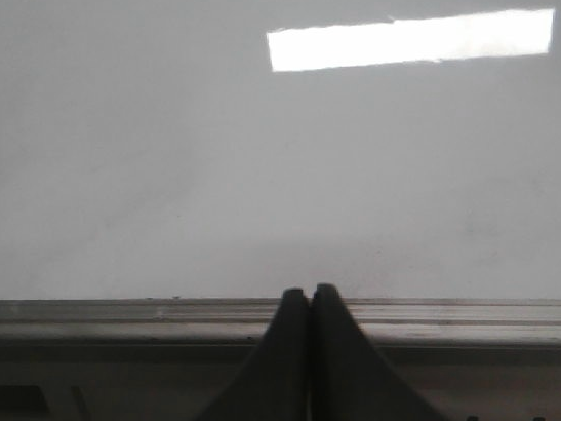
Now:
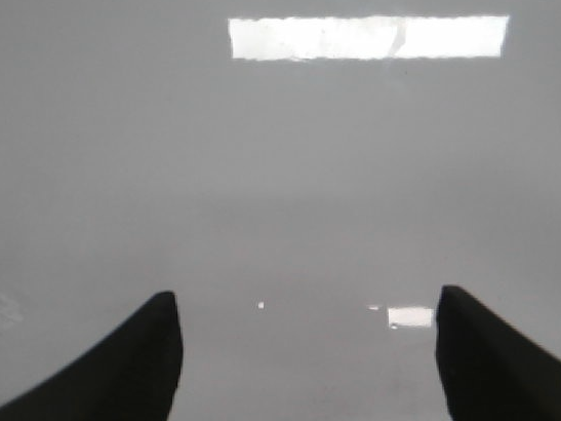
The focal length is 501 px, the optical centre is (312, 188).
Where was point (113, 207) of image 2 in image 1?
[126, 43]
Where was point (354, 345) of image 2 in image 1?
[415, 184]
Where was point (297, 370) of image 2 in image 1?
[345, 216]
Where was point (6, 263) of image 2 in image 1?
[8, 109]
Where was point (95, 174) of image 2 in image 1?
[107, 8]
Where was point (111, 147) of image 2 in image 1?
out of view
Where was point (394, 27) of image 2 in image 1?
out of view
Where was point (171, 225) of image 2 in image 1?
[192, 58]
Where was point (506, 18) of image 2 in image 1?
out of view
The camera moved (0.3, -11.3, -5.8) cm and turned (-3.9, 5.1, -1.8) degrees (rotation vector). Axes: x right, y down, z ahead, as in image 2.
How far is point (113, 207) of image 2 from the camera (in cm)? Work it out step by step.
In image 1: (126, 43)
Lens distortion: small
Without the rotation = (126, 43) rotated by (3.9, -5.1, 1.8) degrees = (74, -8)
Disparity in y = -8 - 207 = -215 px
Pixels from centre = -8 - 188 = -196 px
Depth = (focal length * move down - pixels from centre * move ahead) / disparity = (501 * (-11.3) - (-196) * (-5.8)) / (-215) = (-5661.3 - 1136.8) / (-215) = -6798.1 / (-215) = 31.6 cm
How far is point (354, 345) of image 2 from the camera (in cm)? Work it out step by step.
In image 1: (415, 184)
Lens distortion: small
Without the rotation = (415, 184) rotated by (3.9, -5.1, 1.8) degrees = (370, 153)
Disparity in y = 153 - 345 = -192 px
Pixels from centre = 153 - 188 = -35 px
Depth = (focal length * move down - pixels from centre * move ahead) / disparity = (501 * (-11.3) - (-35) * (-5.8)) / (-192) = (-5661.3 - 203) / (-192) = -5864.3 / (-192) = 30.5 cm
